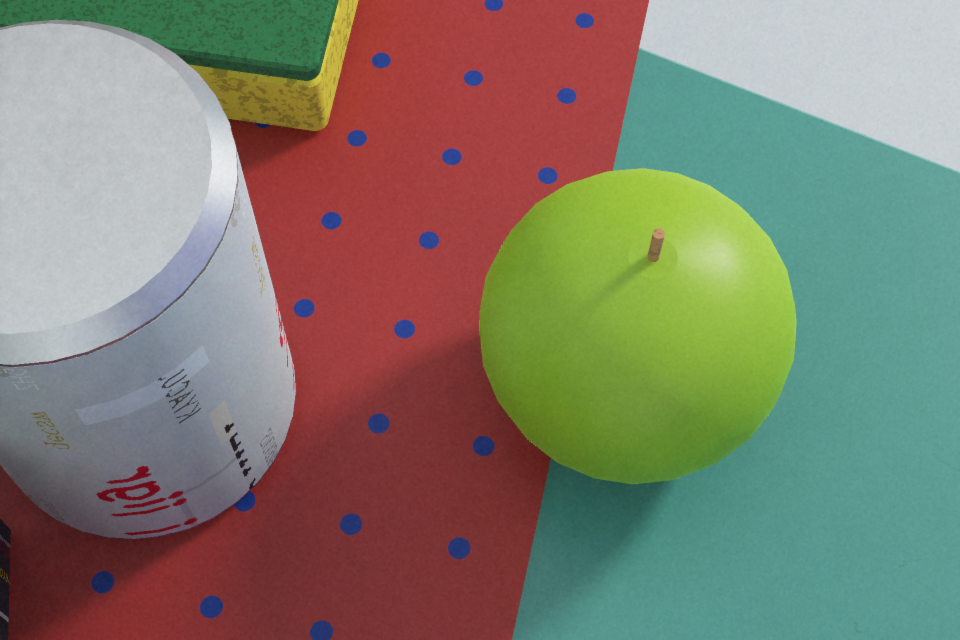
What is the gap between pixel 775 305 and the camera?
1.013 ft

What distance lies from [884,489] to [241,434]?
157 mm

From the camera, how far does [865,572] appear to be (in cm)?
34.1

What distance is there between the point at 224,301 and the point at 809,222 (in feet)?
0.587

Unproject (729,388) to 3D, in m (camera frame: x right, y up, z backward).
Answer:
(0.053, -0.015, -0.302)

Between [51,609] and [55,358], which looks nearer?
[55,358]

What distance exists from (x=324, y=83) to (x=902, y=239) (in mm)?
160

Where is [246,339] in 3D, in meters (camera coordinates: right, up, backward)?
(-0.048, -0.004, -0.292)

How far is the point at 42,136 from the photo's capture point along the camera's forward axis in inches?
10.31

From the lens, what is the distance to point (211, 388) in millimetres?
288

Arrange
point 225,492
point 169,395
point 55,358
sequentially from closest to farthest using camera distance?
point 55,358, point 169,395, point 225,492

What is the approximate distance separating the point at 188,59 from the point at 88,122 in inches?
4.37

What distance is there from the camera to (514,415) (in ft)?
1.055

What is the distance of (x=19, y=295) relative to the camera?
24.8 centimetres

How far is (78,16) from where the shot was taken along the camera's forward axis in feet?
1.221

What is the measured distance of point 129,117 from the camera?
0.866 feet

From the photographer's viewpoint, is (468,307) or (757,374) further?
(468,307)
